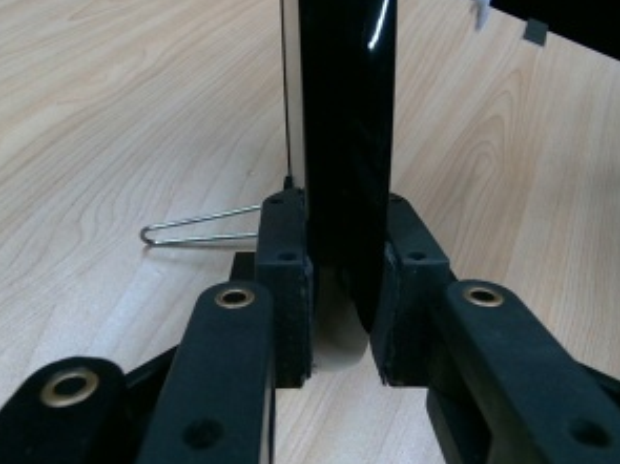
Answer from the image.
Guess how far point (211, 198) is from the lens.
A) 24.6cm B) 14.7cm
A) 24.6cm
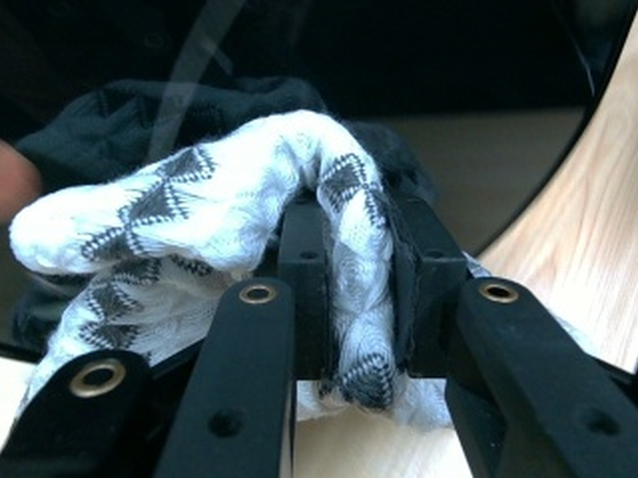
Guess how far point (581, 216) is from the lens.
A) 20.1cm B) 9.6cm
A) 20.1cm
